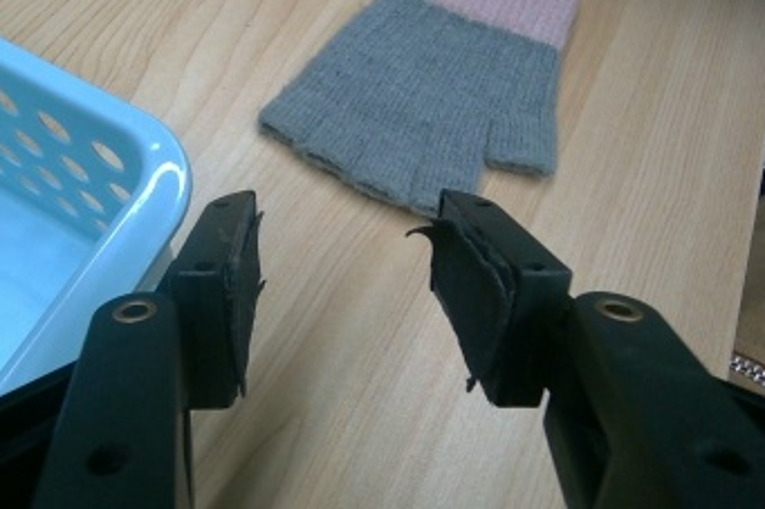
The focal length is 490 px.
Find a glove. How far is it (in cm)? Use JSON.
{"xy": [420, 106], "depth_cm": 21.0}
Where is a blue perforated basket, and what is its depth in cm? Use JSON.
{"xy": [61, 140], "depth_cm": 11.2}
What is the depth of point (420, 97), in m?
0.21
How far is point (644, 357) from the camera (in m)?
0.06
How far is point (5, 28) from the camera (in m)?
0.21
